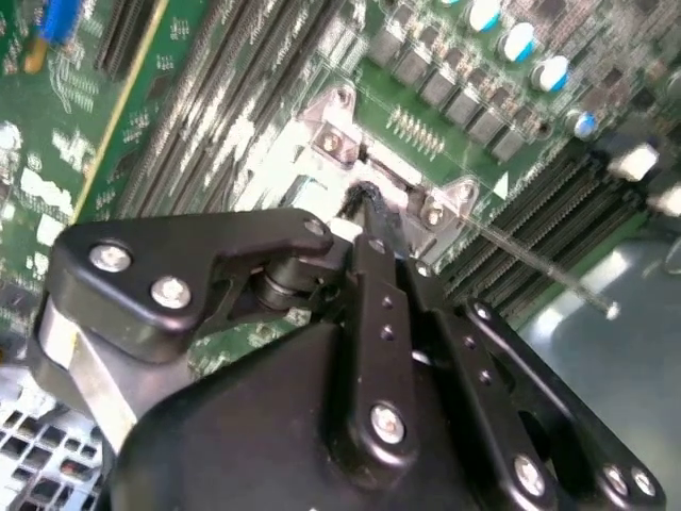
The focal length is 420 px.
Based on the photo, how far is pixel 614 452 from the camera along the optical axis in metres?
0.091

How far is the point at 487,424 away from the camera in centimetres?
7.4

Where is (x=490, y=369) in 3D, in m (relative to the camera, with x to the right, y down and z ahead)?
(0.033, 0.026, 0.091)

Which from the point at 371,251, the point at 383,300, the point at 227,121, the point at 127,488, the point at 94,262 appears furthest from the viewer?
the point at 227,121

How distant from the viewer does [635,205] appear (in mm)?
141

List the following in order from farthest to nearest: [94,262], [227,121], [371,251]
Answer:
1. [227,121]
2. [371,251]
3. [94,262]

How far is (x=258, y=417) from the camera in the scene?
0.065 m

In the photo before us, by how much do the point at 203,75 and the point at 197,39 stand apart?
11mm

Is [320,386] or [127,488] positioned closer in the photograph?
[127,488]

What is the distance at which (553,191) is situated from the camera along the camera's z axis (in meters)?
0.152

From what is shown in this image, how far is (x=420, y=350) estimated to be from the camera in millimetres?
104

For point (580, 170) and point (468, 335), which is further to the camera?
point (580, 170)

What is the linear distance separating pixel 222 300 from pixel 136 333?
0.104 feet

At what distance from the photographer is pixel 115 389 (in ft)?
0.219

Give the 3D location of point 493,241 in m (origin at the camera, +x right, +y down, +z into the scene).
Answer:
(0.060, -0.004, 0.164)

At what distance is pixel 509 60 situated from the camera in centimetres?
12.9

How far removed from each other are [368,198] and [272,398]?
9.6 cm

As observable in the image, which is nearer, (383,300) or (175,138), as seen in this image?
(383,300)

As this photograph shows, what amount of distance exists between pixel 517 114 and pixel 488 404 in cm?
10.1

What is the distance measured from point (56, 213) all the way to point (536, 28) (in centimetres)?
18.9

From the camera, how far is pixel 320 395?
75mm

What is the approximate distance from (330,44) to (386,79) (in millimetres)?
21

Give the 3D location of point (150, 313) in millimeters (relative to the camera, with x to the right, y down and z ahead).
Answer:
(-30, 10, 68)
